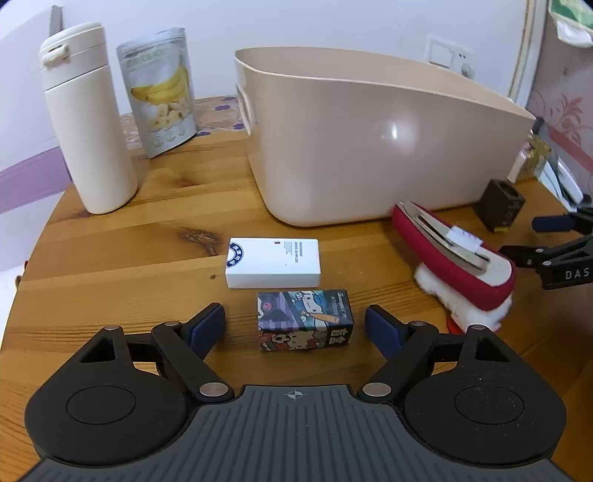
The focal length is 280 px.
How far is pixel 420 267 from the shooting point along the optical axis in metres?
0.179

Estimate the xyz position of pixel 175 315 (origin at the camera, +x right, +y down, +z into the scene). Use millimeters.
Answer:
(-76, 46, 160)

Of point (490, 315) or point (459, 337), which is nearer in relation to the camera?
point (459, 337)

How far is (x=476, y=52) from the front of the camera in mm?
494

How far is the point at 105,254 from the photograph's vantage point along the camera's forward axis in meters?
0.191

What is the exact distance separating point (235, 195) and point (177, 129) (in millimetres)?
149

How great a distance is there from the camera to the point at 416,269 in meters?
0.182

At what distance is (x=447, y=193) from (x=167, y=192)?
0.265 meters

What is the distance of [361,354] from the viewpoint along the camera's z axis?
0.149 metres

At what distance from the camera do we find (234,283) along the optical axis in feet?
0.568

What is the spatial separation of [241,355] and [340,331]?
57mm

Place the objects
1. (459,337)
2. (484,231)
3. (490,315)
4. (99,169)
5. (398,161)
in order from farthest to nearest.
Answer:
(484,231)
(99,169)
(398,161)
(490,315)
(459,337)

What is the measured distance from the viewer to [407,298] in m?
0.176

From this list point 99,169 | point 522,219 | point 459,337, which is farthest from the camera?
point 522,219

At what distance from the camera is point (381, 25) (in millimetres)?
433

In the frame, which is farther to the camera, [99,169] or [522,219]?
[522,219]

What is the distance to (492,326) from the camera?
5.45 inches

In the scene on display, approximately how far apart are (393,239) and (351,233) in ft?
0.117

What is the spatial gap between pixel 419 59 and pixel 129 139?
637 mm

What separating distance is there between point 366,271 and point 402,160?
0.269 feet

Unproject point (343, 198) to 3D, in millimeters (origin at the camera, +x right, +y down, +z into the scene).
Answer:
(34, -31, 192)

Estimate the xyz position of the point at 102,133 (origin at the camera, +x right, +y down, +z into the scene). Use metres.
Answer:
(-0.163, -0.093, 0.180)

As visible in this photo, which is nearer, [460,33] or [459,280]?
[459,280]
